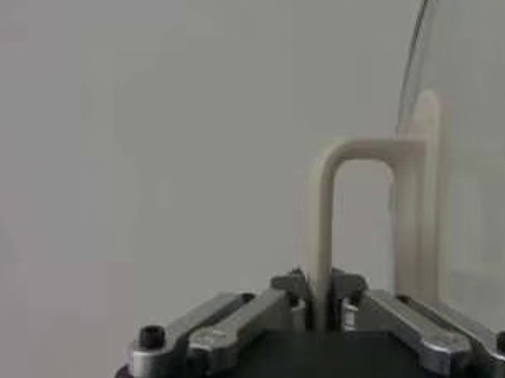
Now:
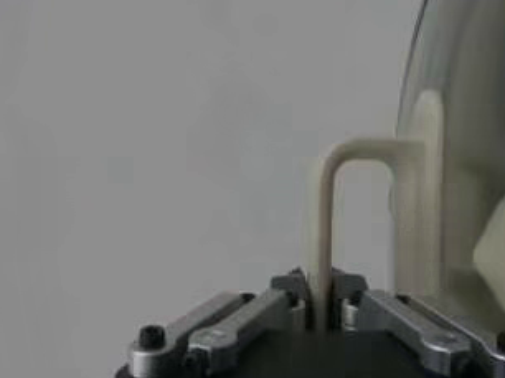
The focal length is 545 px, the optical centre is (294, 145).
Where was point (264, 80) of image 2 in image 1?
out of view
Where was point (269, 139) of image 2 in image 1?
[370, 2]
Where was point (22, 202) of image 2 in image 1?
[145, 46]
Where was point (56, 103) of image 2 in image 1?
out of view
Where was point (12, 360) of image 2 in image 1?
[126, 186]
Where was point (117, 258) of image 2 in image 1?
[226, 100]
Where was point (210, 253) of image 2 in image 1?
[309, 101]
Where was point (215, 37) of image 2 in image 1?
out of view
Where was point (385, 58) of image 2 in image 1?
out of view
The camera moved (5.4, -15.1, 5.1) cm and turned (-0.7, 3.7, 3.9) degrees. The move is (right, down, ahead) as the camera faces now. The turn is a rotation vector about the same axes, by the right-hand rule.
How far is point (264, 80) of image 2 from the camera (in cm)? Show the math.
In image 1: out of view, so can't triangulate
Depth: about 50.6 cm
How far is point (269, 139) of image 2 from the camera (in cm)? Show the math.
In image 1: (370, 2)
Lens distortion: small
With the camera's turn undone = (370, 2) rotated by (0.7, -3.7, -3.9) degrees = (325, -8)
Shift in y = -8 - 139 = -147 px
Pixels from centre = -8 - 145 = -153 px
Depth = (focal length * move down - pixels from centre * move ahead) / shift = (545 * (-15.1) - (-153) * 5.1) / (-147) = (-8229.5 - (-780.3)) / (-147) = -7449.2 / (-147) = 50.7 cm
